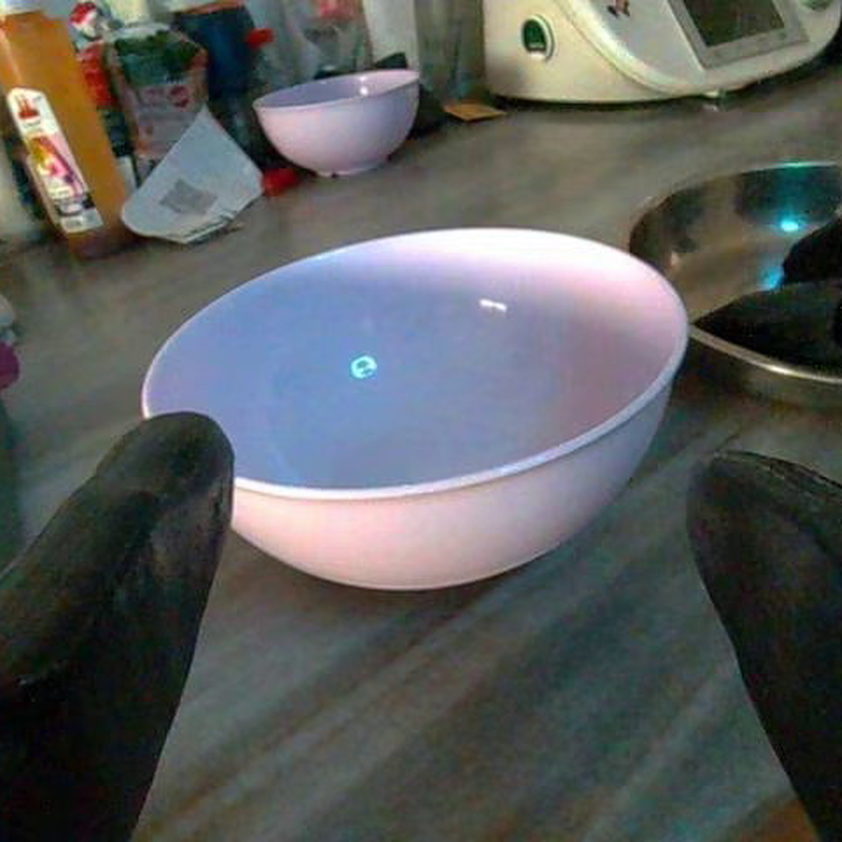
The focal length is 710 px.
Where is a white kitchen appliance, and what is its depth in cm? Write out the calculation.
Pixel: (555, 51)
Opposite edges: (485, 51), (820, 51)
Span in the image = 820 − 485 = 335 px
Physical span ≈ 29.5 cm
Depth = focal length × physical span / span in the image = 710 × 29.5 / 335 = 62.5 cm
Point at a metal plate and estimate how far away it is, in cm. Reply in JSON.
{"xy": [718, 235], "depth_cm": 30.9}
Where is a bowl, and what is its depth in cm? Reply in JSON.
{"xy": [434, 399], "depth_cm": 24.3}
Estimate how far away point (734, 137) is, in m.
0.510
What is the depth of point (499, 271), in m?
0.243
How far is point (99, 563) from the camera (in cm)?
6.4
